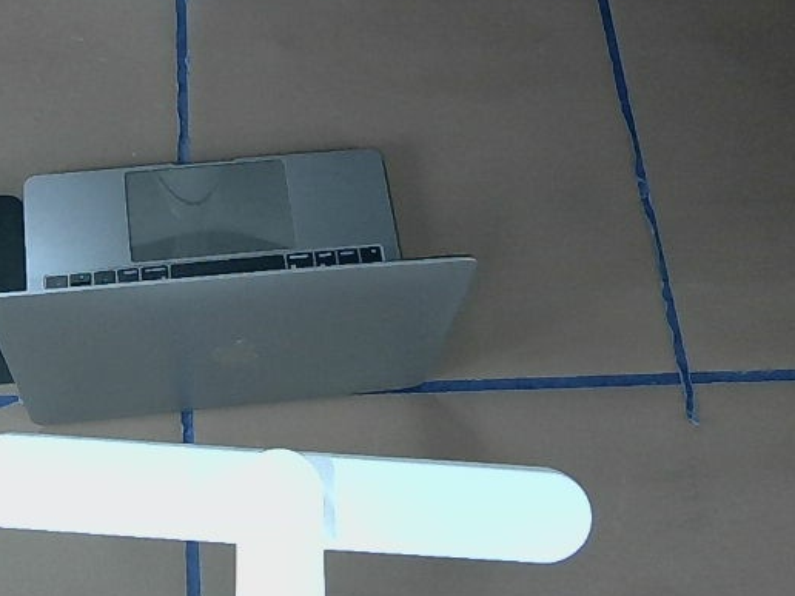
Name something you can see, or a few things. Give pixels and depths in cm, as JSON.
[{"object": "grey laptop", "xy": [154, 293], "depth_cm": 65.1}]
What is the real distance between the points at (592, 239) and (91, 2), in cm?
49.7
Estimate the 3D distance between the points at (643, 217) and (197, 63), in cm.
41.5
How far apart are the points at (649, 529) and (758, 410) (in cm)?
13.8
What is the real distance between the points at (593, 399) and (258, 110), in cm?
37.6
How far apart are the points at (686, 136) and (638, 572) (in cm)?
39.7
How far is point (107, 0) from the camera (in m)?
0.98
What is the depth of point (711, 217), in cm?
92.2
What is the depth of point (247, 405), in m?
0.83
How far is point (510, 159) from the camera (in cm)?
93.4
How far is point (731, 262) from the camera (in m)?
0.91
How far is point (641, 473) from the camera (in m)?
0.83
